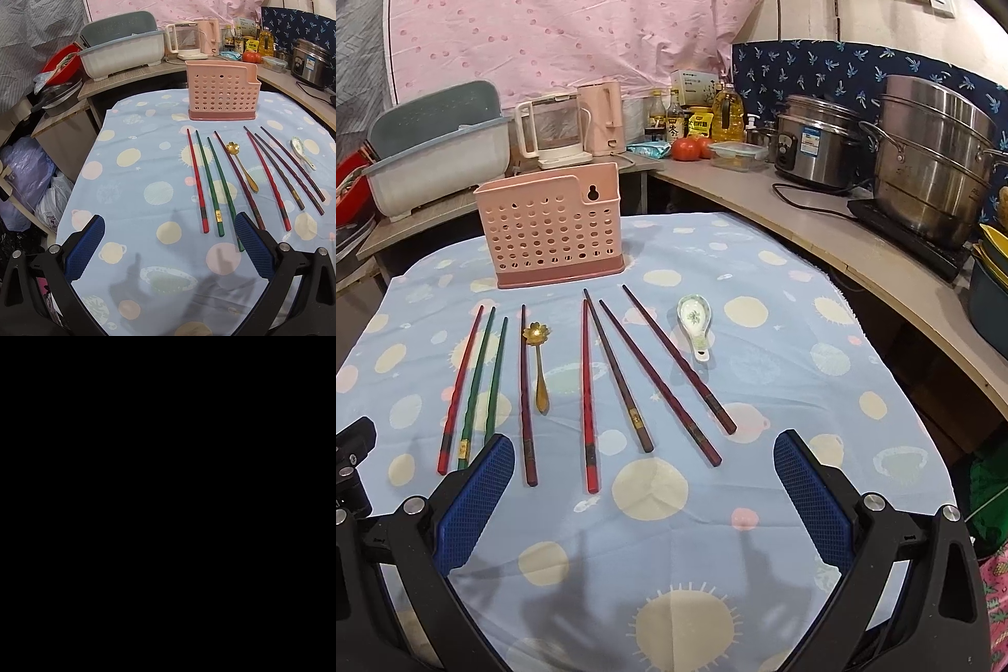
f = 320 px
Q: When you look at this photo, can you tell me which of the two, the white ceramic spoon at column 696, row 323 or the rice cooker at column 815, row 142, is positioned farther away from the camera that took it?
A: the rice cooker
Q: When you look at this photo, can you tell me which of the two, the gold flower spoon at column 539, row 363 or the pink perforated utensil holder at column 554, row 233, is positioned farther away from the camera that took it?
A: the pink perforated utensil holder
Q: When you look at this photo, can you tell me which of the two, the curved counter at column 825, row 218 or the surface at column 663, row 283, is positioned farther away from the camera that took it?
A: the curved counter at column 825, row 218
